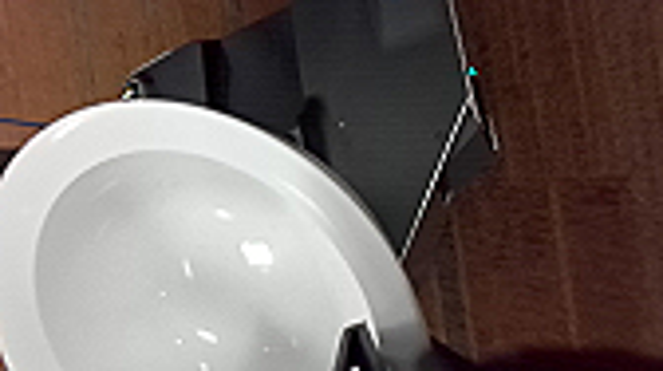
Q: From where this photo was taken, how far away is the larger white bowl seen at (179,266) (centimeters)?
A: 17.0 cm
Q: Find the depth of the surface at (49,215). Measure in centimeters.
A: 15.4 cm
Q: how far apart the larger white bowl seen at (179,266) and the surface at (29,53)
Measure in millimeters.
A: 1680 mm
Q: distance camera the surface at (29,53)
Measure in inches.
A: 53.1 in
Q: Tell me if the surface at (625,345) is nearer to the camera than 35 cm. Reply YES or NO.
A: NO
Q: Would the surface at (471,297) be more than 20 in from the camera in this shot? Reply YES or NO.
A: YES
